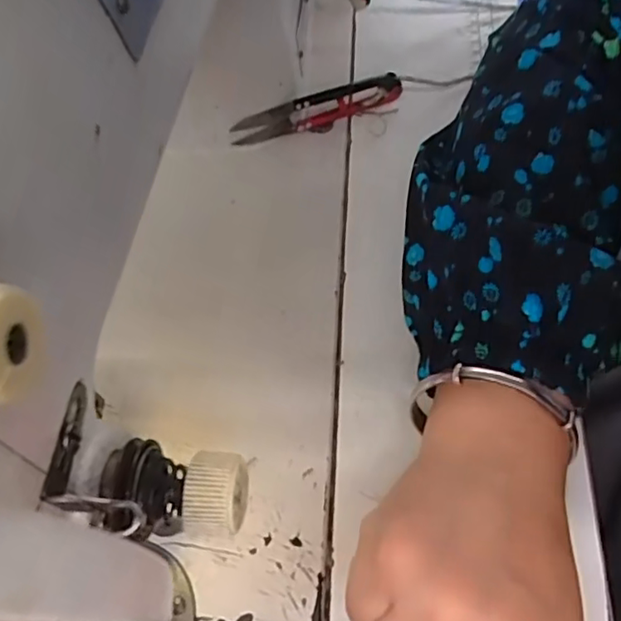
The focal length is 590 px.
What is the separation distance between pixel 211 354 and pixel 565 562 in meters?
0.186

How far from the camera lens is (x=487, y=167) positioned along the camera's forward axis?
0.257m

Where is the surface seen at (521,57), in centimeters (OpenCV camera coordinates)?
(9.5, -11.4, 26.6)

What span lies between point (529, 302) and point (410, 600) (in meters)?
0.114

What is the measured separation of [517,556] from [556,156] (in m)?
0.159

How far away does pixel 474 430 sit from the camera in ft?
0.718

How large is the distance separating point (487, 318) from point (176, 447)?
0.153m

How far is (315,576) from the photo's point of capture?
24.9 centimetres

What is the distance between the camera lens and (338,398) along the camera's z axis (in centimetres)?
28.8

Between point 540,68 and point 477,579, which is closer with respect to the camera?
point 477,579

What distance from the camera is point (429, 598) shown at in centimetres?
17.4

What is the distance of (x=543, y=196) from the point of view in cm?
24.8

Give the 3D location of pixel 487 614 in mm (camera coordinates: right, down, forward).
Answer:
(51, 87, 169)

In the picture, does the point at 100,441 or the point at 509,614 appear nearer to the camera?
the point at 100,441

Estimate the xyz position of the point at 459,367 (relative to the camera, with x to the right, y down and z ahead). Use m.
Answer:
(0.057, 0.022, 0.226)

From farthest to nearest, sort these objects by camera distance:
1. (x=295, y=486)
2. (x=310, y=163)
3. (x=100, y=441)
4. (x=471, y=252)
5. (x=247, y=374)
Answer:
(x=310, y=163), (x=247, y=374), (x=295, y=486), (x=471, y=252), (x=100, y=441)

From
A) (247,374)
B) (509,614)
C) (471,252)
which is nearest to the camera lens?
(509,614)

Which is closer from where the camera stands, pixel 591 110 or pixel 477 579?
pixel 477 579

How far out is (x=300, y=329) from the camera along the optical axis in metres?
0.305

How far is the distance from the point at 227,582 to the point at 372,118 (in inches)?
10.51

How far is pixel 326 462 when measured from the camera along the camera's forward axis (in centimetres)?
27.1

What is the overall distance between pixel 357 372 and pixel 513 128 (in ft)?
0.430

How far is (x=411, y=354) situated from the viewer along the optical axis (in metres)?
0.271
